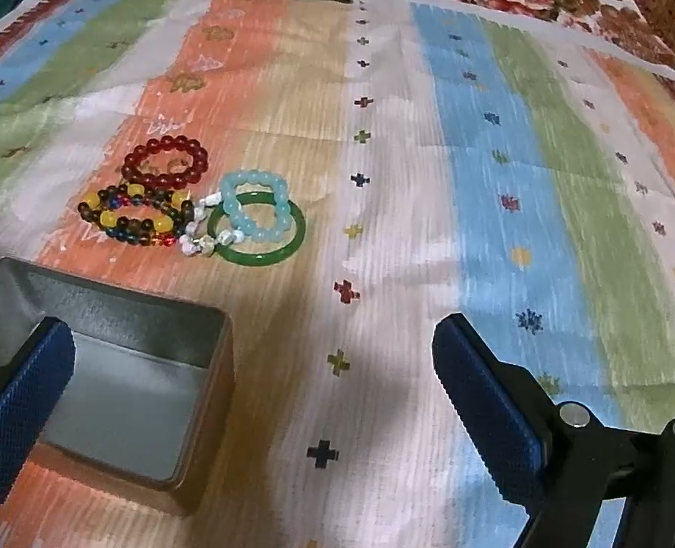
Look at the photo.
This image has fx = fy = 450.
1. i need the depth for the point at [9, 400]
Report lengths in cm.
6.9
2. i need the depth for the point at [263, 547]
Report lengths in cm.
19.7
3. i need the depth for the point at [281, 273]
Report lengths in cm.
31.1
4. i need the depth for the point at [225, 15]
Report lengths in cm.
55.2
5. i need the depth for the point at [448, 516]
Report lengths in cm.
22.0
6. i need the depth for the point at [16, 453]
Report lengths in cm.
6.9
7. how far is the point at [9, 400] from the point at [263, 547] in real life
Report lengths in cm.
17.4
